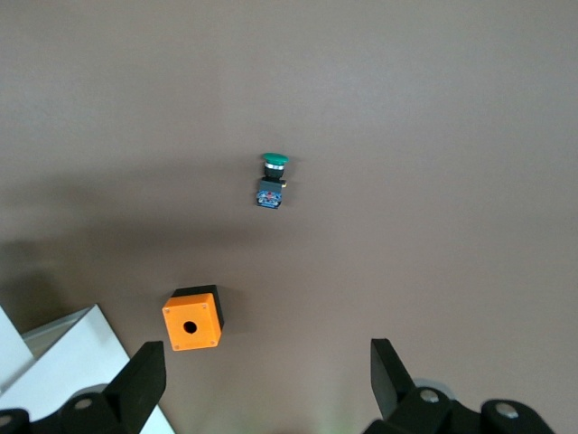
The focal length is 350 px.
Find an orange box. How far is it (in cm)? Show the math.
Pixel: (191, 312)
Endpoints: (189, 287), (197, 348)
Apparent size = √((197 − 189)² + (348 − 287)²) = 62 px
Physical size ≈ 9.9 cm
Distance = focal length × physical size ÷ apparent size = 350 × 9.9 ÷ 62 = 55.9 cm
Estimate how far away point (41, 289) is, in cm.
59.3
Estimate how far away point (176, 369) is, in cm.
63.6
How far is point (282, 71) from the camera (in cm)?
50.0
